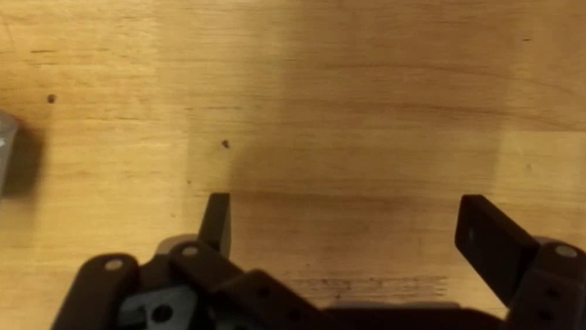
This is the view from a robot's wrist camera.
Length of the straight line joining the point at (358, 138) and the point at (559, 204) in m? ~0.11 m
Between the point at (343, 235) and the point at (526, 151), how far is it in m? ~0.10 m
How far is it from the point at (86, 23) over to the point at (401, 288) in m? ~0.22 m
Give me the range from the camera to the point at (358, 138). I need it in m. ~0.22 m
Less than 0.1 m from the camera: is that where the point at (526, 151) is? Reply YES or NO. NO
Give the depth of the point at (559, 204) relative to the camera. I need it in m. ~0.23 m
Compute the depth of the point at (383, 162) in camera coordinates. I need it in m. ~0.23 m
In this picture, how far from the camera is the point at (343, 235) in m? ~0.23 m
